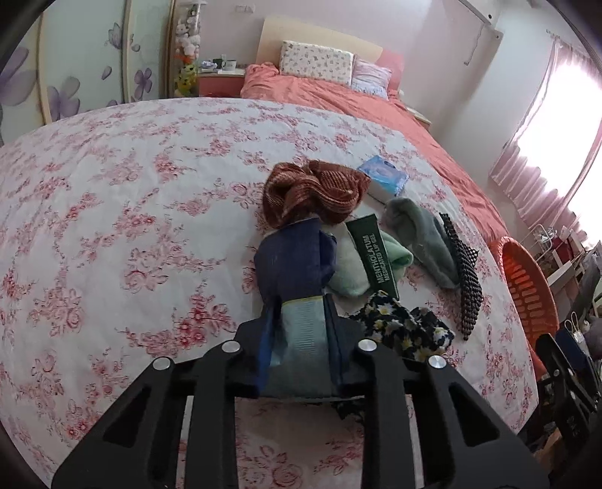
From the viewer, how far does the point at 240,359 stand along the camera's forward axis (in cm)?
7.2

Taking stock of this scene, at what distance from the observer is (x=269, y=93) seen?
116.6cm

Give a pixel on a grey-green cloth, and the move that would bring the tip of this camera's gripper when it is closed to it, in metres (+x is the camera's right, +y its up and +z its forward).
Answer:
(418,233), offset (0.104, 0.045, 0.054)

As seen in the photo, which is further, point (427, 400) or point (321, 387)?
point (321, 387)

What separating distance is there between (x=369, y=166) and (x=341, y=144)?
0.281 feet

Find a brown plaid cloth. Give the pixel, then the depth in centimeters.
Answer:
(316, 192), 14.8 centimeters

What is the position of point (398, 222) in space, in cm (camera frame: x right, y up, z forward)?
(9.2, 2.1, 20.5)

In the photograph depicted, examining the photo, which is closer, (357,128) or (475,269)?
(475,269)

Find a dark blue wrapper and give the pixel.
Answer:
(297,260)

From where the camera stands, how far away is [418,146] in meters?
1.210

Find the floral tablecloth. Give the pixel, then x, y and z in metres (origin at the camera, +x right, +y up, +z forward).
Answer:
(113, 226), at (-0.152, 0.016, 0.144)

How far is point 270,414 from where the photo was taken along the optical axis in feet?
0.332

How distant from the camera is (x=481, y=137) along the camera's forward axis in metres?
1.958

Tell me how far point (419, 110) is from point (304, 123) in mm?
2891

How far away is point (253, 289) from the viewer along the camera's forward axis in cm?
14.7

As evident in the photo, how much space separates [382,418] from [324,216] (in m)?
0.133

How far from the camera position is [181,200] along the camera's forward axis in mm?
177

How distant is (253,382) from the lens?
0.063m

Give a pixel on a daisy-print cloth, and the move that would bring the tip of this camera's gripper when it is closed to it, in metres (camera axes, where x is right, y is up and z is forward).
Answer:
(406,331), offset (0.055, -0.009, -0.026)

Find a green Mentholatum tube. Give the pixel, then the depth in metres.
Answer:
[373, 260], 0.160 metres

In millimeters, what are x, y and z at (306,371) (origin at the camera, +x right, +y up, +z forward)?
(3, -50, 83)

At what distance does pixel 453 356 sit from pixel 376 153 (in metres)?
0.294

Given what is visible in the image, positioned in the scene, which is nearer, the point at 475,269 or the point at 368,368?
the point at 368,368
